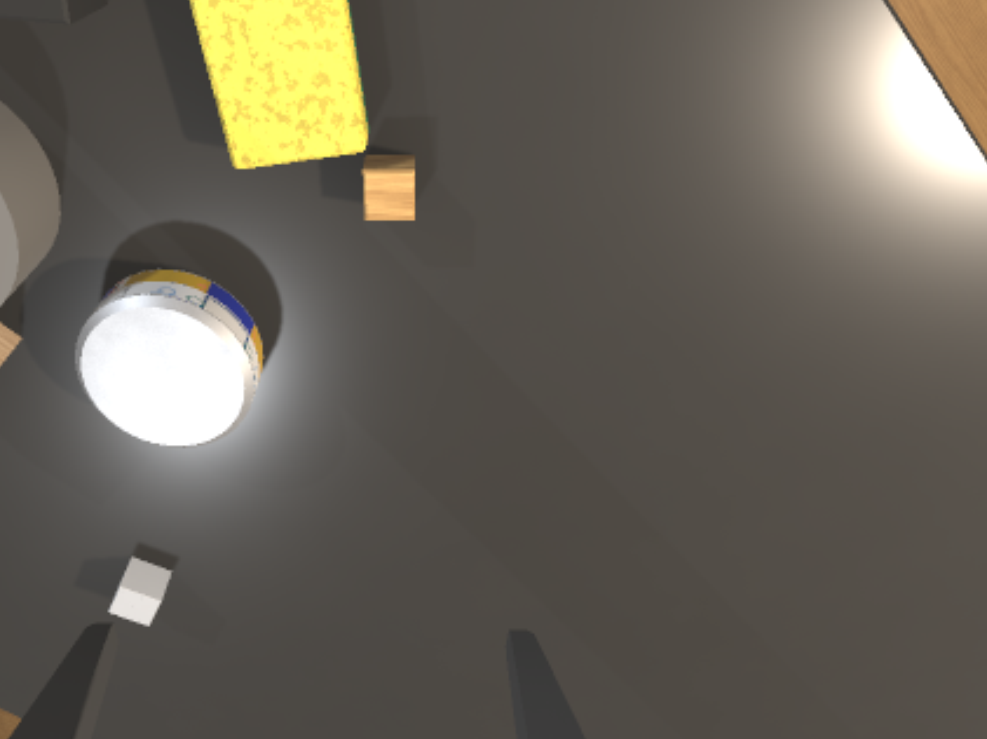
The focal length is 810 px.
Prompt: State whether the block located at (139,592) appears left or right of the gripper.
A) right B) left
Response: B

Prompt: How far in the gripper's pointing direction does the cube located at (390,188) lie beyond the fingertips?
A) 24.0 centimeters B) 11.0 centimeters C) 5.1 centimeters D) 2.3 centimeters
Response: A

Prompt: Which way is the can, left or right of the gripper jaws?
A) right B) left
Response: B

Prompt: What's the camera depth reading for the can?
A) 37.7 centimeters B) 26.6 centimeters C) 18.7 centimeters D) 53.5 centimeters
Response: A

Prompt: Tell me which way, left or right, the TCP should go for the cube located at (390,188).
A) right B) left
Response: A

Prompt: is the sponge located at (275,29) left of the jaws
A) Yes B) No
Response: A

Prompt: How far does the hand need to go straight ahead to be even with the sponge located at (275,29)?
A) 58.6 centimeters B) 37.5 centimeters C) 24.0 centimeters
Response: C

